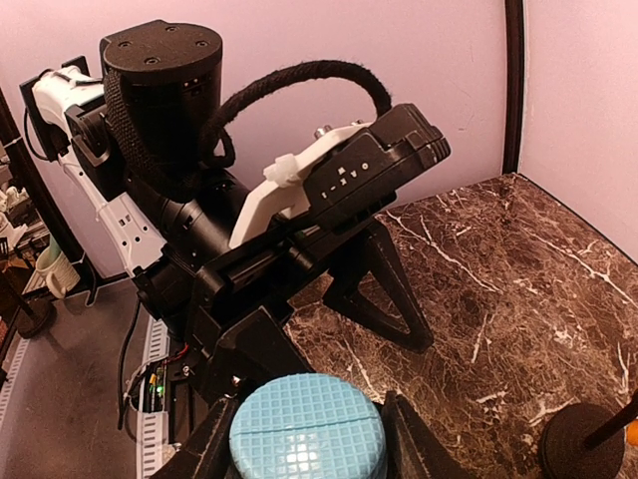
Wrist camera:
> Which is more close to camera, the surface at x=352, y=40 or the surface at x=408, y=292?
The surface at x=408, y=292, by the look of it.
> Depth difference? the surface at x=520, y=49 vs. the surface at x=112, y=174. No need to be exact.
It's 14 inches deeper.
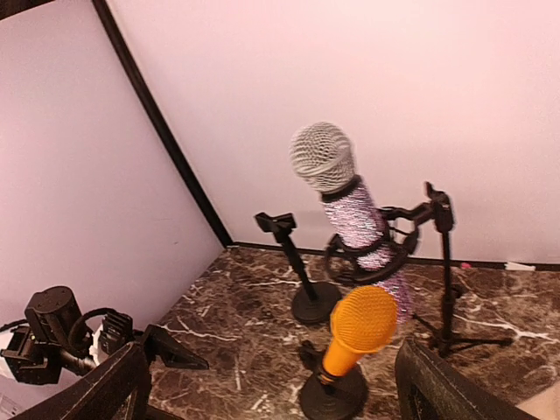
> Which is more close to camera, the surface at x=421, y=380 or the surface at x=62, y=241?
The surface at x=421, y=380, by the look of it.
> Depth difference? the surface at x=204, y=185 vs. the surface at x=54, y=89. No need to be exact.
It's 13 inches deeper.
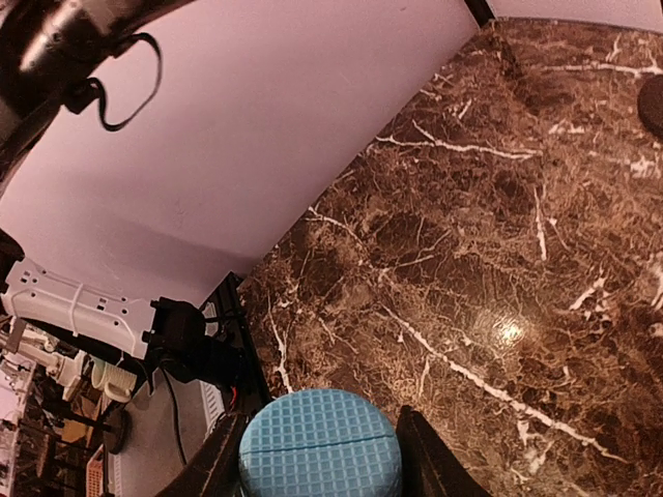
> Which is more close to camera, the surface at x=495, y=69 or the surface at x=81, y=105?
The surface at x=81, y=105, by the look of it.
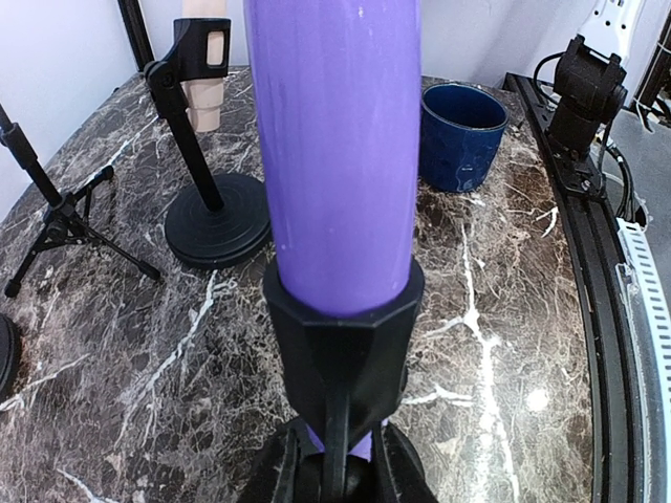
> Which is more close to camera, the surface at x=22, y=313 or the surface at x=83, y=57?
The surface at x=22, y=313, by the look of it.
